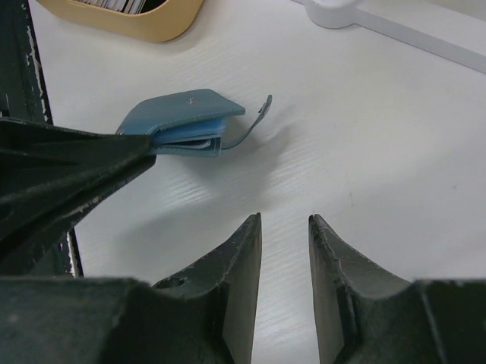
Q1. How far into the scene is the card holder at <183, 117>, counting from the camera? Roughly is fine.
A1. 0.21 m

Q2. Camera view: the card holder at <183, 117> left or right of the gripper?
A2. Left

